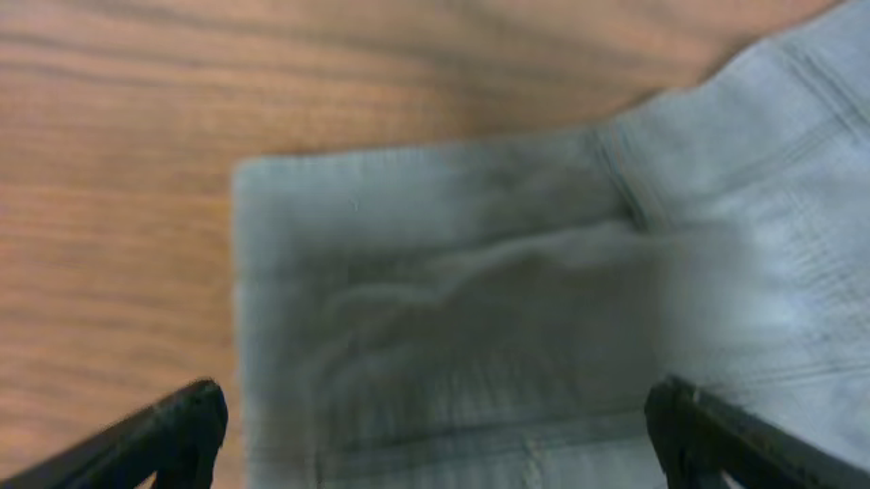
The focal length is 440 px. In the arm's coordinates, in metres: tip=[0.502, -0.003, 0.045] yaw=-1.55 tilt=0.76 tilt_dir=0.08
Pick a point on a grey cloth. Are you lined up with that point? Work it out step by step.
Grey cloth: at (484, 280)
Going straight down, the gripper lands at: (443, 396)
Error right in the picture ≈ 0.014 m
Error up in the picture ≈ 0.038 m
Picture right, in the arm's axes = (cos(yaw), sin(yaw)) = (cos(-1.55), sin(-1.55)) = (0.021, -1.000)
Picture up, in the arm's axes = (-sin(yaw), cos(yaw)) = (1.000, 0.021)
Move = error right × picture right + error up × picture up = 0.014 × (0.021, -1.000) + 0.038 × (1.000, 0.021) = (0.038, -0.013) m
Target = tip + move = (0.502, -0.003) + (0.038, -0.013) = (0.540, -0.016) m
Length of the move = √(0.038² + (-0.013)²) = 0.040 m
Lined up (within 0.02 m)? 0.040 ≥ 0.02, so no
